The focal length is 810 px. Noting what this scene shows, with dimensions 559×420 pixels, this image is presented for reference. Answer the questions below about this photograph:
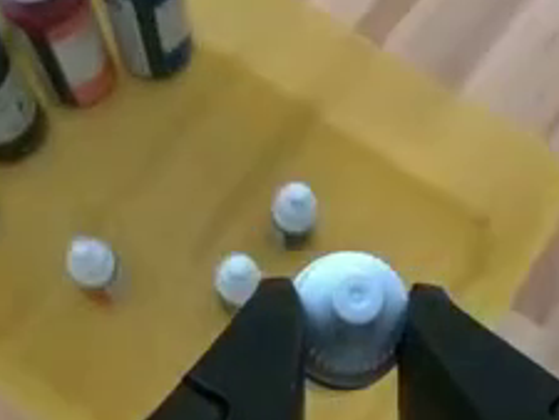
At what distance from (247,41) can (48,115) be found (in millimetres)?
98

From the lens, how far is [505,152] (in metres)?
0.312

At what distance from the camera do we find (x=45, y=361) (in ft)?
1.099

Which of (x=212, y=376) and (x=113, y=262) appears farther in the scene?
(x=113, y=262)

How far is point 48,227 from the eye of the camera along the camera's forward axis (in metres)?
0.354

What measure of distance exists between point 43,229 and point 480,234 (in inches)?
7.56

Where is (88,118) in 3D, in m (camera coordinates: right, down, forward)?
(-0.088, -0.042, 0.372)

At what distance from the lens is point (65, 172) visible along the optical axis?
363 mm

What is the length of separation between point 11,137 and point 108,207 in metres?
0.050

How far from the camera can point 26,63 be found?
1.249 feet

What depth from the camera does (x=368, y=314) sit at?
0.347ft

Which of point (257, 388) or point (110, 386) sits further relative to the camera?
point (110, 386)

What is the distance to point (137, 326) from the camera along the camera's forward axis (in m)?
0.340

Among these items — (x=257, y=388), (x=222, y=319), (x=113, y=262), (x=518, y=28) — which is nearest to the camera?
(x=257, y=388)

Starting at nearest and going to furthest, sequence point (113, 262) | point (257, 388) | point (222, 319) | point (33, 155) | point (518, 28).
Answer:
point (257, 388)
point (113, 262)
point (222, 319)
point (33, 155)
point (518, 28)

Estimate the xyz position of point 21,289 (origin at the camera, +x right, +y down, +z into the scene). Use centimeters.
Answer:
(-11.0, 3.4, 34.5)

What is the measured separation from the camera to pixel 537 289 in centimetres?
34.7

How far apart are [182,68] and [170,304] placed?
11.2 centimetres

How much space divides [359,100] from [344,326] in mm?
257

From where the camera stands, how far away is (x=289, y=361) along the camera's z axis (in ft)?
0.271

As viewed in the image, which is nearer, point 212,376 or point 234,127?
point 212,376

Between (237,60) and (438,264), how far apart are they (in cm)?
13.3

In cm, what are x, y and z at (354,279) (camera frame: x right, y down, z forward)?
(1.0, 0.9, 10.8)
